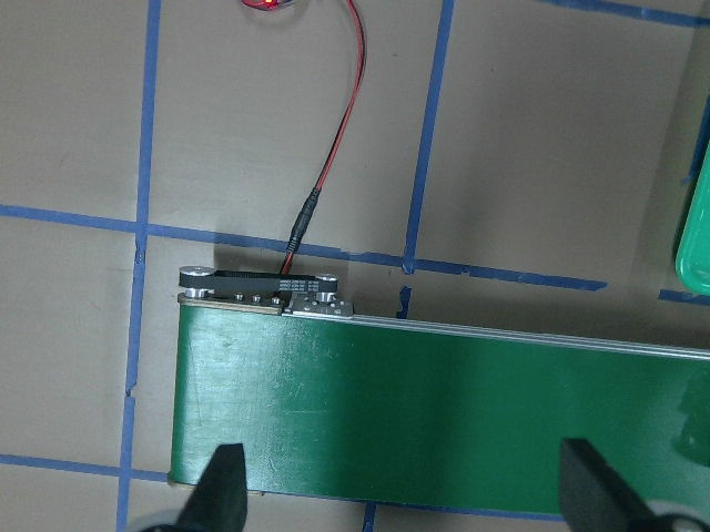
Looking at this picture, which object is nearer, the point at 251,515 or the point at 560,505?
the point at 560,505

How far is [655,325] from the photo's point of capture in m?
0.483

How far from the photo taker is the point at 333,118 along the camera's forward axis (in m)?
0.443

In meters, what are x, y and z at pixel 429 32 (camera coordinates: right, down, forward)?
(0.060, -0.199, 0.433)

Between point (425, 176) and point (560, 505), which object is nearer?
point (560, 505)

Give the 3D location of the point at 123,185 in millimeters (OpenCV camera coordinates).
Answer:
(-204, -72, 448)

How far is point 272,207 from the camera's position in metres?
0.455

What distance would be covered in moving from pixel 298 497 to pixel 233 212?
11.15 inches

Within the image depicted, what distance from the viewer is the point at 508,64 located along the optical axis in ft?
1.441

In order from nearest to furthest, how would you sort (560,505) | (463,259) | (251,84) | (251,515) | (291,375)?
(560,505) → (291,375) → (251,84) → (463,259) → (251,515)

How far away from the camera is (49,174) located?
0.445m

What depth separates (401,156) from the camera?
45.0cm

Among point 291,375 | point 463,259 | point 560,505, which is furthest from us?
point 463,259

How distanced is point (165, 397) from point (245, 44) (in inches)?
12.77

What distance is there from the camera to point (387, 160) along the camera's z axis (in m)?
0.450

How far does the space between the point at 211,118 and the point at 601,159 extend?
343mm

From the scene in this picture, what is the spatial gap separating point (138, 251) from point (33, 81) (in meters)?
0.164

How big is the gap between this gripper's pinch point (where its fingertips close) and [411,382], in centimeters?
25.3

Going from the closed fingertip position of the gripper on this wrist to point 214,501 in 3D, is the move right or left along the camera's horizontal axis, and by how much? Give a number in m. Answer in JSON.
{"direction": "left", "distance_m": 0.045}

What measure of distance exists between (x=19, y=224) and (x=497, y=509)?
0.480 metres

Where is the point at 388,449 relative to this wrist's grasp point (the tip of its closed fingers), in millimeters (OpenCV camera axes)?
(13, 90, 258)

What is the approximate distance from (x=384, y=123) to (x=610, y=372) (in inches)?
10.94

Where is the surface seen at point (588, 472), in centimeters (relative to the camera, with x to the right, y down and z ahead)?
(5.6, 5.0, 12.5)

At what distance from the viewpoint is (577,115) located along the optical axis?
448mm

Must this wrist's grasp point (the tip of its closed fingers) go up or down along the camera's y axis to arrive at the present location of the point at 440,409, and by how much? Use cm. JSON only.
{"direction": "down", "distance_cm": 5.6}

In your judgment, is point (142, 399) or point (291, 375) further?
point (142, 399)

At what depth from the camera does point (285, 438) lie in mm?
416
